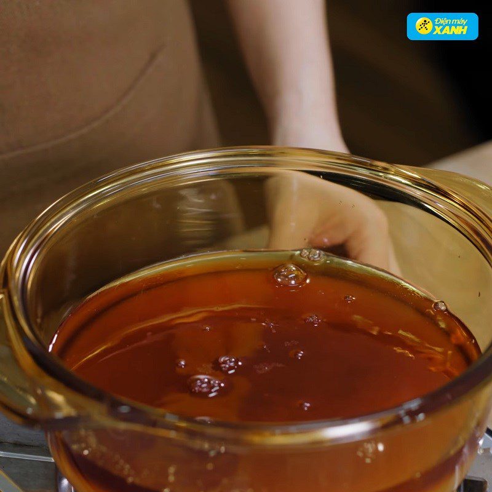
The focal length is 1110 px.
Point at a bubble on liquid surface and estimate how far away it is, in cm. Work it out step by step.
Position in the image: (205, 385)
Edges: (187, 384), (224, 387)
Apparent size = √((224 − 187)² + (387 − 384)²) = 37 px
Physical size ≈ 1.6 cm
Depth = focal length × physical size / apparent size = 1110 × 1.6 / 37 = 48.0 cm
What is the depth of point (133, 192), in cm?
57.7
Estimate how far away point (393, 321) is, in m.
0.530
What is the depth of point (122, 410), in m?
0.430
